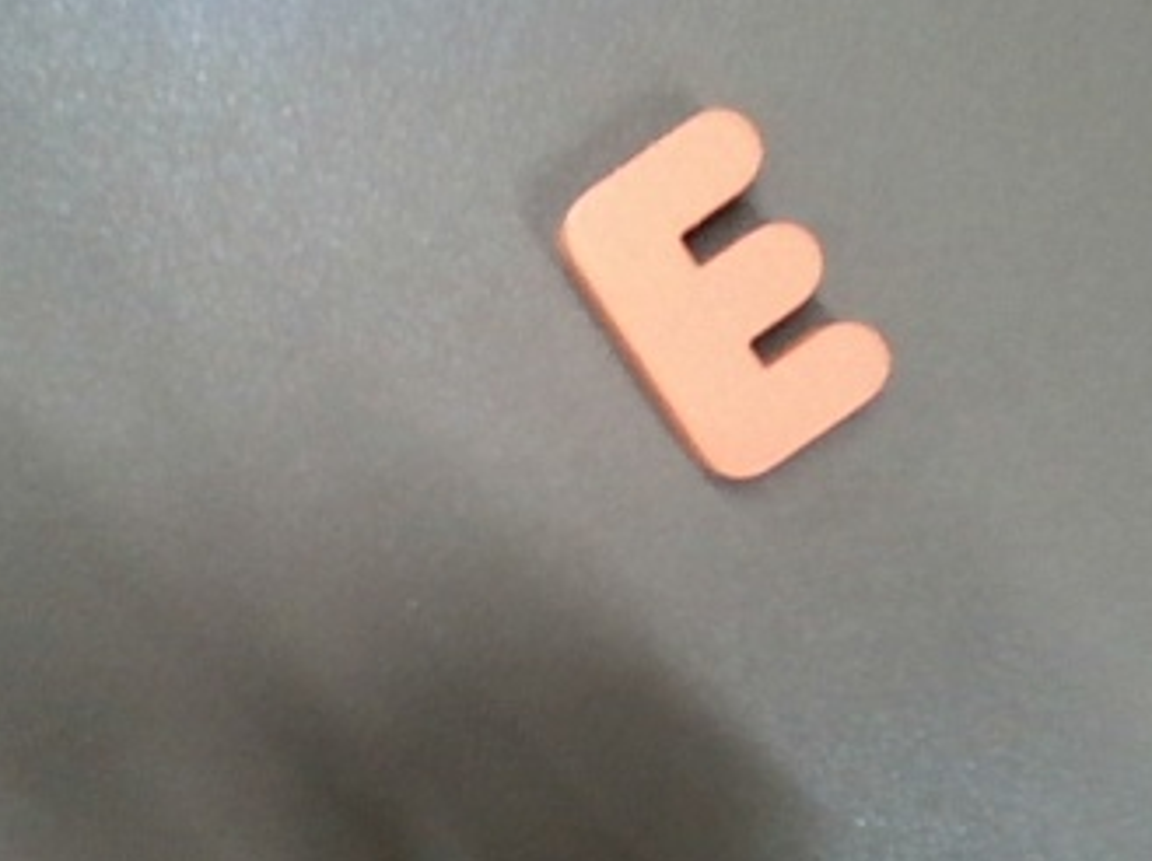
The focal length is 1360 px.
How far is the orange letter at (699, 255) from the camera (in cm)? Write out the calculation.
Physical size ≈ 3.2 cm
Opposite edges: (636, 158), (818, 436)
Apparent size = √((818 − 636)² + (436 − 158)²) = 332 px
Depth = focal length × physical size / apparent size = 1360 × 3.2 / 332 = 13.1 cm
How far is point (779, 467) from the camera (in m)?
0.140
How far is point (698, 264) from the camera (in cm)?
13.6
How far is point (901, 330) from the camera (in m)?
0.138
